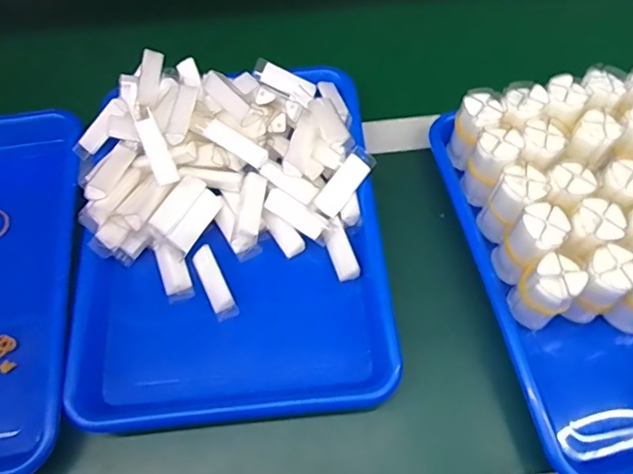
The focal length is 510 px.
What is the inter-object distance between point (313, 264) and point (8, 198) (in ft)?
0.960

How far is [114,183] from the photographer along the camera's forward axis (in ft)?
1.377

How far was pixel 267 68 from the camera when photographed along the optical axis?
0.500 m

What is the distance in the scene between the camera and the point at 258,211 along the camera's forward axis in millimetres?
436

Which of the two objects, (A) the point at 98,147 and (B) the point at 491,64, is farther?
(B) the point at 491,64

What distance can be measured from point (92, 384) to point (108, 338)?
39 millimetres

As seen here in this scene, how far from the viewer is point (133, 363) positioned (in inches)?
16.15

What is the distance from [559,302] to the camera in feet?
1.166

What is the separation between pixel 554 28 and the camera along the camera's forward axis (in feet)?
2.104

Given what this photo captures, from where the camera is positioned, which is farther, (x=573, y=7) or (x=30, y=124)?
(x=573, y=7)

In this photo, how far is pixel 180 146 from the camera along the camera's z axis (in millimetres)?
440

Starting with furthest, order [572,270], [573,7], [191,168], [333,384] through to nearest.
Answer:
[573,7]
[191,168]
[333,384]
[572,270]

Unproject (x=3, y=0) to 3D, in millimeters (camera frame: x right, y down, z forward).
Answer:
(-560, -424, 910)

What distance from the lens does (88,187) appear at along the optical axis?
1.341ft

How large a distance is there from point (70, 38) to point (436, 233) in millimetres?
664

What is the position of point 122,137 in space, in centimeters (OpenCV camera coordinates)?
(-17.1, -8.8, 44.9)

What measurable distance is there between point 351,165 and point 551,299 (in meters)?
0.191

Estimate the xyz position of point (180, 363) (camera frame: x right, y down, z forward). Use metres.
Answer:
(-0.113, 0.104, 0.419)

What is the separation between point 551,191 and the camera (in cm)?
38.9

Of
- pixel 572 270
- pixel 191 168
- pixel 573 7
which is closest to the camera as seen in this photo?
pixel 572 270

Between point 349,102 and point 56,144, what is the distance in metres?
0.289

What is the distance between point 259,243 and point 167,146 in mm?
115

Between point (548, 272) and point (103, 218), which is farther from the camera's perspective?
point (103, 218)
